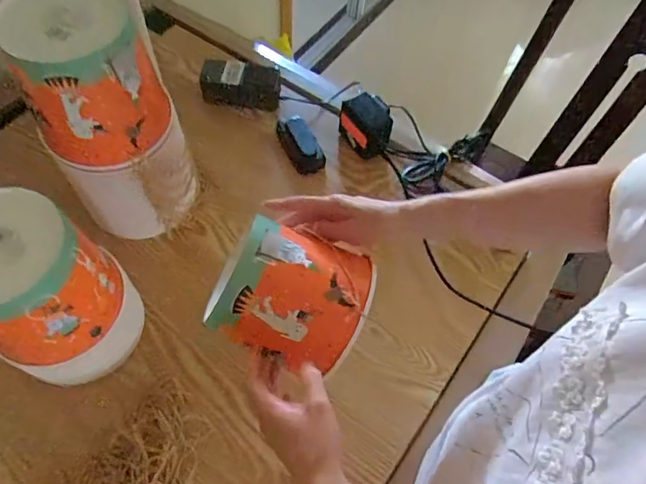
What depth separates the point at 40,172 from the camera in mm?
783

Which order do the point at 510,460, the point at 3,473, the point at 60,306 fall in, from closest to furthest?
1. the point at 510,460
2. the point at 60,306
3. the point at 3,473

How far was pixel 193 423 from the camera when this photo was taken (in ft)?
1.790

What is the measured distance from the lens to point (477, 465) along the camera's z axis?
0.382 metres

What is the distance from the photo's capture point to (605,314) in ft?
1.027

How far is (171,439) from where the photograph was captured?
0.523 metres

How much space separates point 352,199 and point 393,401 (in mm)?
268

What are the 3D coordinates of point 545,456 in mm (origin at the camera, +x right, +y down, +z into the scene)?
(139, 136, 291)

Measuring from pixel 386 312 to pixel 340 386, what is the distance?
0.397 feet

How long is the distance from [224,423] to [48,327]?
23.8 centimetres

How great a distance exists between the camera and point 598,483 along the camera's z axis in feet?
0.824

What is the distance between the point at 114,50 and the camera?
1.526 ft

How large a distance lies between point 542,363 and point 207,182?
0.540 metres

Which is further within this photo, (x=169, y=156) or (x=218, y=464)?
(x=169, y=156)

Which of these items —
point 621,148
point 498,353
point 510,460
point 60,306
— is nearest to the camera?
point 510,460

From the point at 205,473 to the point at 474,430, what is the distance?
311 mm

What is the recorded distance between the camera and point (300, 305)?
0.447 m

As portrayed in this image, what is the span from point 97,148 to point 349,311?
0.335m

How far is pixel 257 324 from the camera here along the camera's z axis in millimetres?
448

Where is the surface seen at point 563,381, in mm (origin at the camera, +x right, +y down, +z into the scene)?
(157, 92, 308)

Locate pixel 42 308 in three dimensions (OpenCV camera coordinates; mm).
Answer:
(-267, 63, 426)

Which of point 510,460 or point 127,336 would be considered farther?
point 127,336

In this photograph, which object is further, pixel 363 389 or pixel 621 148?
pixel 621 148
